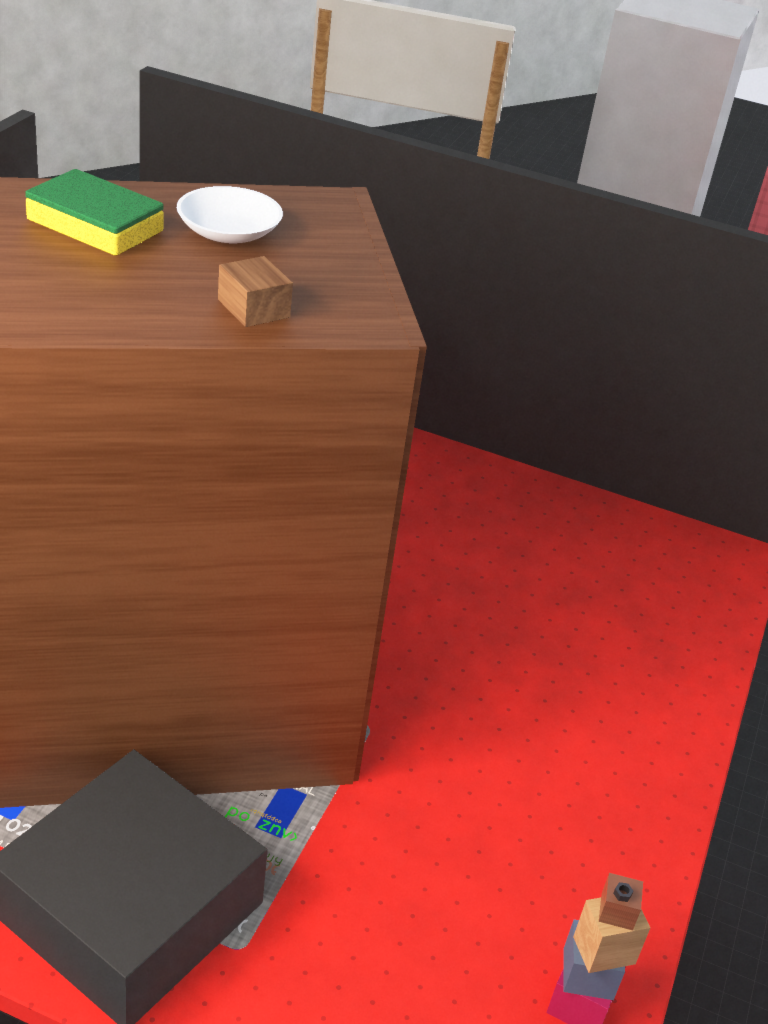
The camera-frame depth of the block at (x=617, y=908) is 103.2 centimetres.
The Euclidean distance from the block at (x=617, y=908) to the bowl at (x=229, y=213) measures 65.6 centimetres.
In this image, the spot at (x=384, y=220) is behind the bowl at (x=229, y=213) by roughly 52.5 centimetres.
